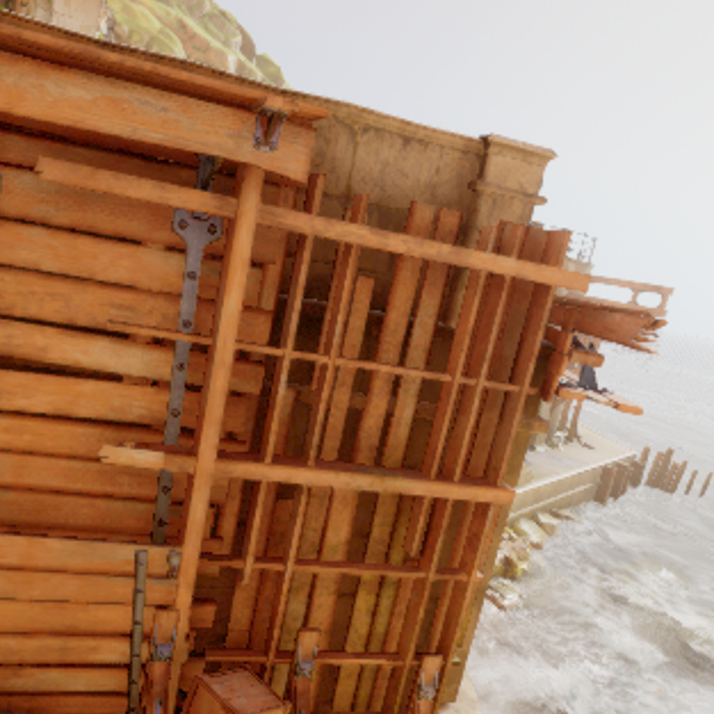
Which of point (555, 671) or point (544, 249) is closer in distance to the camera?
point (544, 249)

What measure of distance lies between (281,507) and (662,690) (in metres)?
13.2

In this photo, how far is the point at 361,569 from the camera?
20.0 ft

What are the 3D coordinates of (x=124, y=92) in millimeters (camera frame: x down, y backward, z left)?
(-1574, -4577, 1434)

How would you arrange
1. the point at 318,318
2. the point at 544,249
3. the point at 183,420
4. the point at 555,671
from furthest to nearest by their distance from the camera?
the point at 555,671 > the point at 544,249 > the point at 318,318 > the point at 183,420

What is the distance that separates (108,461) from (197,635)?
6.27 feet

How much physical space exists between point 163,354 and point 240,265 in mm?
904

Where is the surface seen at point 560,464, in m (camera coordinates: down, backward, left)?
(3.95, -26.34, -7.09)

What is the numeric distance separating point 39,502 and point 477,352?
3.67 meters

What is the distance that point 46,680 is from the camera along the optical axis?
518 cm

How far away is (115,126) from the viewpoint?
15.1 feet

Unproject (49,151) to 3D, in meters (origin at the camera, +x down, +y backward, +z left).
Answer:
(-1.33, -4.89, 2.06)

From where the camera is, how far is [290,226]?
5.28 meters

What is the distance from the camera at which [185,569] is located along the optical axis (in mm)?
5379

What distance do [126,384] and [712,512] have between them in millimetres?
35351

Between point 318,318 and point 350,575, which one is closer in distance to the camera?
point 318,318

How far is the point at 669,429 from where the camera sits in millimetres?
60310

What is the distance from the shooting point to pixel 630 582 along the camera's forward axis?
20.5 metres

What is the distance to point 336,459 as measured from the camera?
20.2 ft

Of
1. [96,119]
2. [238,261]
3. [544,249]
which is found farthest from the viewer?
[544,249]

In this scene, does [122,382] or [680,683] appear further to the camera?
[680,683]

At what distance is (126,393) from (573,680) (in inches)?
504

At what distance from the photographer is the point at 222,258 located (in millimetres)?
5370
